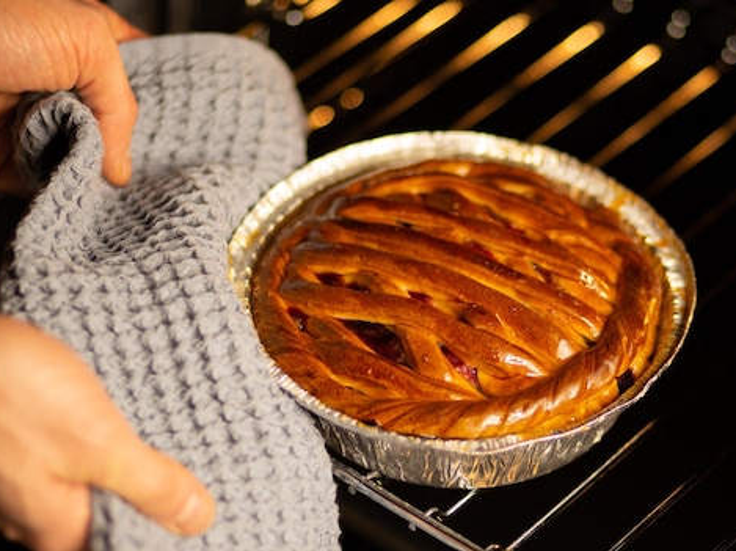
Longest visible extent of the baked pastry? approximately 195 mm
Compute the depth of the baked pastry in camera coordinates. approximately 907 mm
